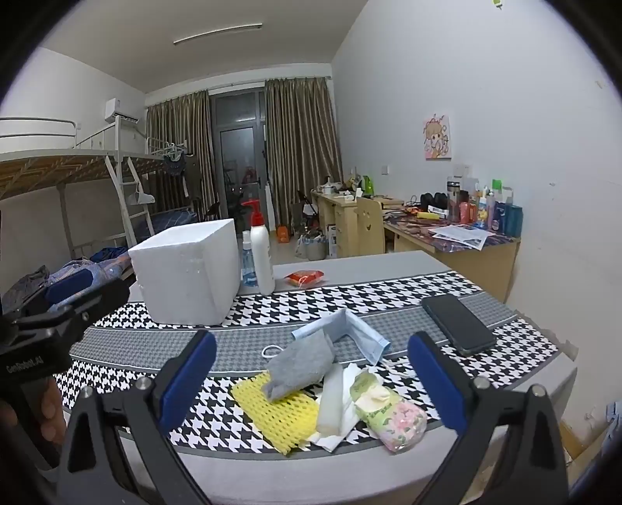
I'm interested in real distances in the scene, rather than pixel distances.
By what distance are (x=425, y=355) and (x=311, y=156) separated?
3.992m

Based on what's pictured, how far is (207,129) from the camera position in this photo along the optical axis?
3.198 m

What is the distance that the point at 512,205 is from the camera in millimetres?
797

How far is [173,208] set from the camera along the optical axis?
11.602 ft

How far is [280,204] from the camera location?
3.802 m

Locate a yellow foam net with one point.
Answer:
(278, 418)

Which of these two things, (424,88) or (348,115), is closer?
(424,88)

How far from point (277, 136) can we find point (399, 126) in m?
2.326

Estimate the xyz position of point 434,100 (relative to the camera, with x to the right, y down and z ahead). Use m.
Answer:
(0.844, -1.128, 1.178)

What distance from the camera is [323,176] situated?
148.21 inches

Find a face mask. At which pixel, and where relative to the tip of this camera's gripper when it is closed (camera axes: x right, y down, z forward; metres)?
[350,332], offset (0.058, 0.067, 0.220)

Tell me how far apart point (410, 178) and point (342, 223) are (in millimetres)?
721

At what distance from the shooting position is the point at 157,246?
34.4 centimetres

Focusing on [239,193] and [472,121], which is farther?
[239,193]

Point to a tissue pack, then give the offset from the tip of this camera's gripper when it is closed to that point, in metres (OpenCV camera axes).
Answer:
(389,416), offset (0.074, 0.110, 0.058)

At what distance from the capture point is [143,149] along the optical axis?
305.0 centimetres

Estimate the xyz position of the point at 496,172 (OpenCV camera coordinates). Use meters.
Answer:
(0.950, -0.475, 0.881)

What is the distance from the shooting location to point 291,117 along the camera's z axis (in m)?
3.355

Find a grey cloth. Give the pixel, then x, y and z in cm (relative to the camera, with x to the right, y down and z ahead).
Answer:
(301,363), at (-1.1, 11.5, 26.0)

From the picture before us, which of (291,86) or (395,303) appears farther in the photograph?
(291,86)

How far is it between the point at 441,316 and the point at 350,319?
16.3cm
